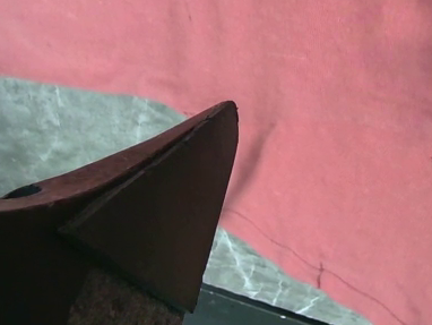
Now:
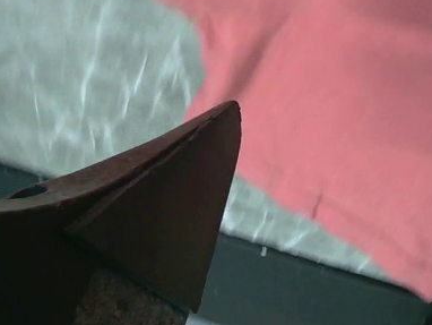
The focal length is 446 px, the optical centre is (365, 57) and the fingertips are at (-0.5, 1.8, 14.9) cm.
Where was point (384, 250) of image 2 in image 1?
[382, 316]
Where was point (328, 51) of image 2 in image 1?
[311, 147]
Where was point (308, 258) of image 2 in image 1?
[321, 321]
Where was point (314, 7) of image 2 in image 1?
[296, 113]
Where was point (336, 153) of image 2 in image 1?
[329, 229]
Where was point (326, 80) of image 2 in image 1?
[313, 170]
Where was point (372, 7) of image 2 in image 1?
[341, 112]
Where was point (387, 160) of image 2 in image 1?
[371, 235]
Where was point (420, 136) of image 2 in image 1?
[396, 214]
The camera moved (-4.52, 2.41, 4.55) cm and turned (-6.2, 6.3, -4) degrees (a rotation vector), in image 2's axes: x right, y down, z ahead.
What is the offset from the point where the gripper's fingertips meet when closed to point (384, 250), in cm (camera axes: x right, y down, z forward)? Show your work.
Same point in image 1: (382, 316)
Lens distortion: small
Corrected for the turn = (382, 316) rotated by (6.2, -6.3, 4) degrees = (318, 255)
Disparity in x = 318 - 384 = -66 px
Pixels from centre = 318 - 365 = -47 px
Depth = (focal length * move right - pixels from centre * move ahead) / disparity = (446 * (-4.52) - (-47) * 4.55) / (-66) = (-2015.92 - (-213.85)) / (-66) = -1802.07 / (-66) = 27.3 cm
Right of the camera = (x - centre x) * depth / focal length = (384 - 365) * 27.3 / 446 = 1.2 cm
Down from the camera = (y - centre y) * depth / focal length = (250 - 57) * 27.3 / 446 = 11.8 cm
From the fingertips = (right, down, depth) - fingertips = (1.2, 11.8, 27.3) - (-0.5, 1.8, 14.9) = (1.7, 10.0, 12.4) cm
If I closed now, would that point be between the fingertips? no
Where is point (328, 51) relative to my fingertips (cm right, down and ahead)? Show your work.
Same point in image 1: (311, 147)
Lens distortion: small
Corrected for the turn = (311, 147) rotated by (6.2, -6.3, 4) degrees = (257, 93)
Disparity in x = 257 - 328 = -71 px
Pixels from centre = 257 - 365 = -108 px
Depth = (focal length * move right - pixels from centre * move ahead) / disparity = (446 * (-4.52) - (-108) * 4.55) / (-71) = (-2015.92 - (-491.4)) / (-71) = -1524.52 / (-71) = 21.5 cm
Right of the camera = (x - centre x) * depth / focal length = (328 - 365) * 21.5 / 446 = -1.8 cm
Down from the camera = (y - centre y) * depth / focal length = (51 - 57) * 21.5 / 446 = -0.3 cm
From the fingertips = (right, down, depth) - fingertips = (-1.8, -0.3, 21.5) - (-0.5, 1.8, 14.9) = (-1.3, -2.1, 6.6) cm
If I closed now, would that point be between the fingertips? no
